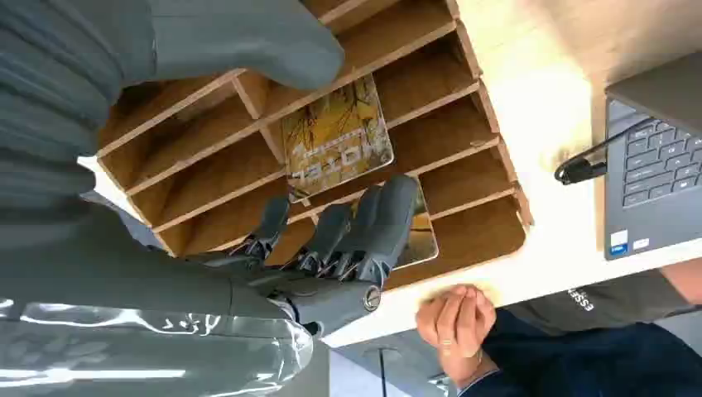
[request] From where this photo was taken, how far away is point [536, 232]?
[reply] That's 45.2cm.
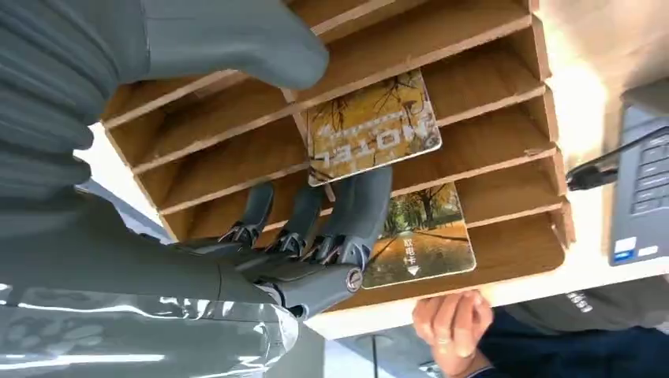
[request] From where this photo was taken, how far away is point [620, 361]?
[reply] That's 70.9cm.
